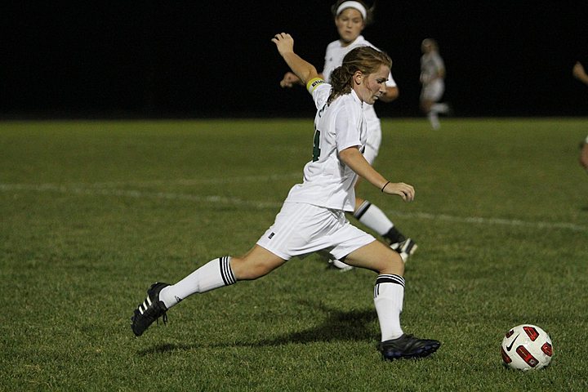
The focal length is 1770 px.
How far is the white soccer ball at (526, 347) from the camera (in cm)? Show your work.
Edge pixels: (500, 349), (553, 349)
Actual size ≈ 27.3 cm
Apparent size = 553 − 500 = 53 px
Distance from the camera = focal length × actual size ÷ apparent size = 1770 × 27.3 ÷ 53 = 911.7 cm
